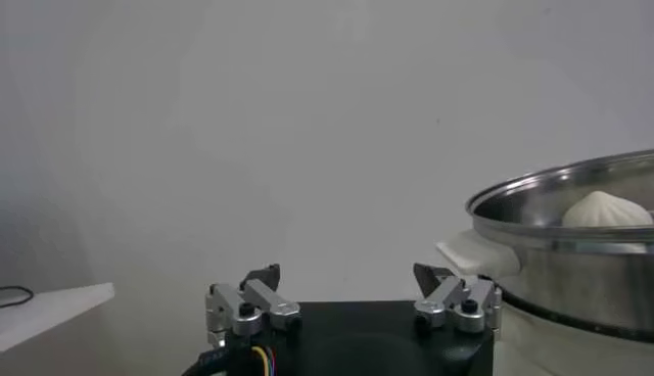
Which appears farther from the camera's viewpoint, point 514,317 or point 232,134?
point 232,134

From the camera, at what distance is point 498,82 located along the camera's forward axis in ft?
1.956

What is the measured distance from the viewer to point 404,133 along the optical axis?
0.614 meters

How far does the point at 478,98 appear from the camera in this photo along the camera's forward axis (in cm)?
60.1

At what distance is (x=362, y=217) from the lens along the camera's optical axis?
2.091 ft

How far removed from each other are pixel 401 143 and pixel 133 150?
504 millimetres

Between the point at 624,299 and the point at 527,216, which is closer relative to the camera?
the point at 624,299

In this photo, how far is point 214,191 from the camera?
0.639 meters

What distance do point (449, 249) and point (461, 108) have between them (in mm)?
377

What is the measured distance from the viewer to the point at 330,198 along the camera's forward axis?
63.5cm

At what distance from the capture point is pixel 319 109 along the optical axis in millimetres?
613

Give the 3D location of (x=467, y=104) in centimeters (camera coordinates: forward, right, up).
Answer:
(60.3, 24.8, 15.6)

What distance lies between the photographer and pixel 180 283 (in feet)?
2.185

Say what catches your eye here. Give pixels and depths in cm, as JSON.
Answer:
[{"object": "steamer", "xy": [572, 245], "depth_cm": 21.7}]

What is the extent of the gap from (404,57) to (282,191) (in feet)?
1.076

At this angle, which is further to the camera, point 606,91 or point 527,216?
point 606,91

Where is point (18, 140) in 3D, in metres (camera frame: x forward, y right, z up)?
(0.636, -0.595, 0.097)

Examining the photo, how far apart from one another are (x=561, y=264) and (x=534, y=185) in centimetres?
22.3
